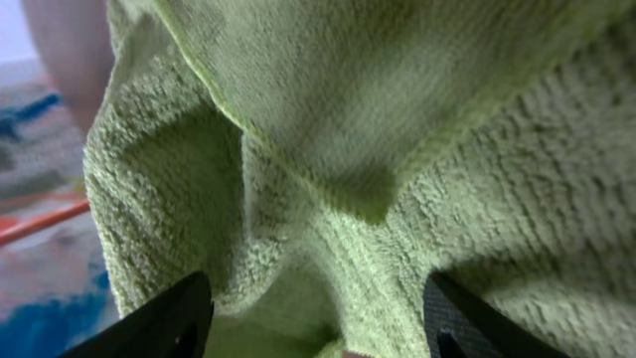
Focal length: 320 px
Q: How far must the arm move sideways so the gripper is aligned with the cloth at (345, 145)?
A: right: 9 mm
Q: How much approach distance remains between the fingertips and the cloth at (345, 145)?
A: 14 mm
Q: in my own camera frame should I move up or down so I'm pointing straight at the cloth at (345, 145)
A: up
